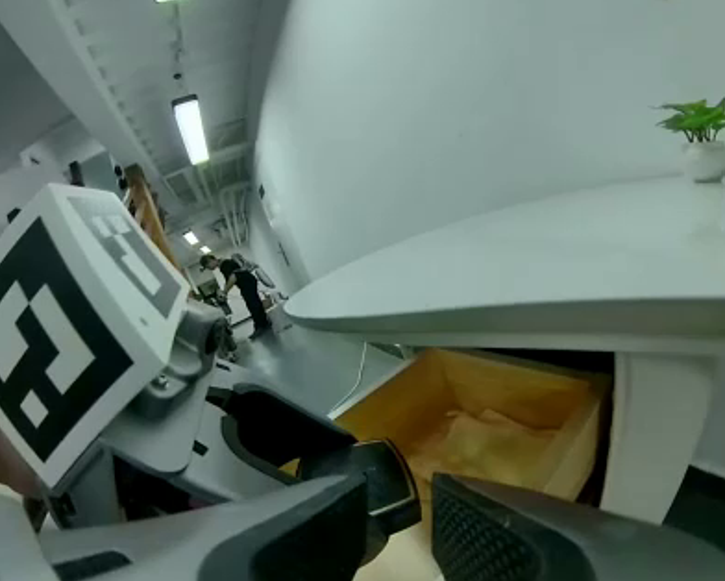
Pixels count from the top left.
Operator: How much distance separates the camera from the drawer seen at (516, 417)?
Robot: around 254 millimetres
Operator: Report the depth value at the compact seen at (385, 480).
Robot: around 128 millimetres
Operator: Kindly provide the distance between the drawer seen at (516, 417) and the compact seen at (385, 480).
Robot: around 204 millimetres
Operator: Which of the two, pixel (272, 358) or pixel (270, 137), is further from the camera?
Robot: pixel (272, 358)
